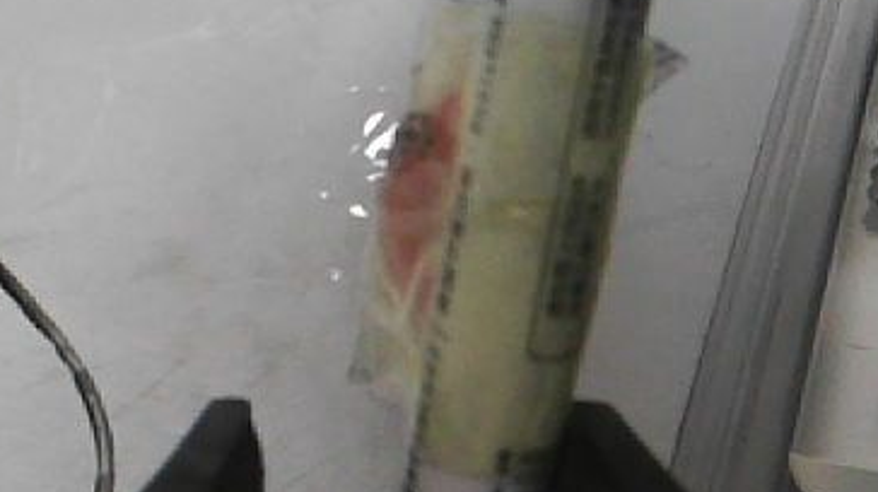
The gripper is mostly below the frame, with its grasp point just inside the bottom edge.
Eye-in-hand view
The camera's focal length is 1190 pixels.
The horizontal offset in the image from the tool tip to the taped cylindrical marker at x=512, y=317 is 0.009 meters to the right.
